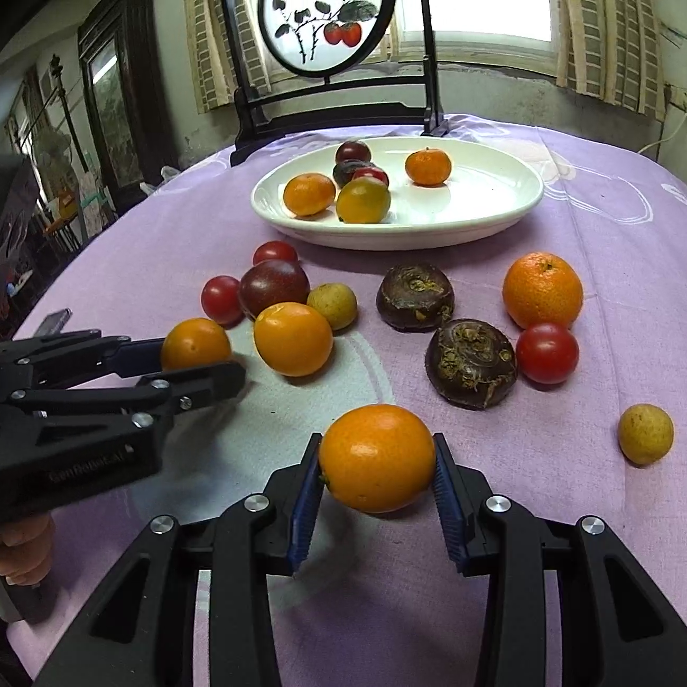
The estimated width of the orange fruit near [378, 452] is 37mm.
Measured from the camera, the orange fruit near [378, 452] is 94mm away.
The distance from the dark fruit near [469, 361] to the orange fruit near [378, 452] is 58mm.
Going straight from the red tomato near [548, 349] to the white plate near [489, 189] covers 211mm.
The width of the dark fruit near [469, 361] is 40mm.
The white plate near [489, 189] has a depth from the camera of 266mm.
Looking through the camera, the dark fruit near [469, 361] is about 129mm away.
